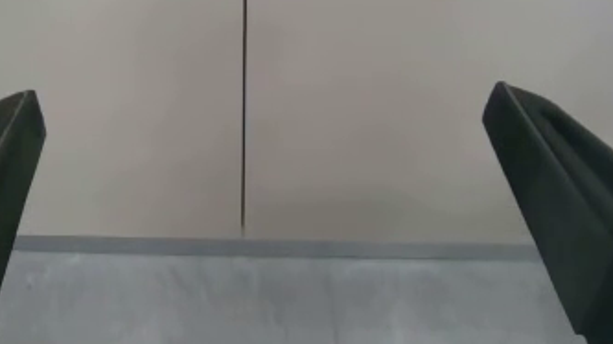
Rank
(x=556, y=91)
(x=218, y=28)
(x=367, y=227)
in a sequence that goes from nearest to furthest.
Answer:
(x=218, y=28), (x=556, y=91), (x=367, y=227)

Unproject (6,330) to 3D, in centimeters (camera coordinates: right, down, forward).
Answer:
(-37.7, 20.0, 71.9)

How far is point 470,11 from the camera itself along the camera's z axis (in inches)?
20.86

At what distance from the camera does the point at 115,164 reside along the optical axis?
0.627 m

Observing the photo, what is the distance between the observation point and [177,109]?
0.578 m

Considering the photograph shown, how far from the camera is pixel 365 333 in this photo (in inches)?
30.84

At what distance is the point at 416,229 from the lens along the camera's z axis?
75.4 cm

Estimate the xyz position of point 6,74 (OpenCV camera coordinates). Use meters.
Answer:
(-0.280, -0.090, 0.522)

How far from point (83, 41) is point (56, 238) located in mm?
369

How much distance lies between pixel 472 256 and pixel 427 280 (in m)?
0.074

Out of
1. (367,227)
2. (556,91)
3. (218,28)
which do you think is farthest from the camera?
(367,227)

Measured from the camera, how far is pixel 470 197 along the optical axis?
717 millimetres

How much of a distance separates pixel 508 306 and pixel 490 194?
0.202 m

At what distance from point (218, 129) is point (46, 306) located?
0.354 metres

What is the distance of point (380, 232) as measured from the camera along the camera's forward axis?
756 mm

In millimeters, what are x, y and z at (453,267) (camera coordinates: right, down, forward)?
(195, 129, 865)

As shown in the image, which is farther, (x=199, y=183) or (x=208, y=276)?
(x=208, y=276)

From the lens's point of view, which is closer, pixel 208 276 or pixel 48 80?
pixel 48 80

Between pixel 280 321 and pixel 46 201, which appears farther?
pixel 280 321

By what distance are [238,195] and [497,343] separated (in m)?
0.382

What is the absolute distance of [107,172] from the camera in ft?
2.076

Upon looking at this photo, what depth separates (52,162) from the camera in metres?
0.615

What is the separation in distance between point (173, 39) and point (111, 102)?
98mm
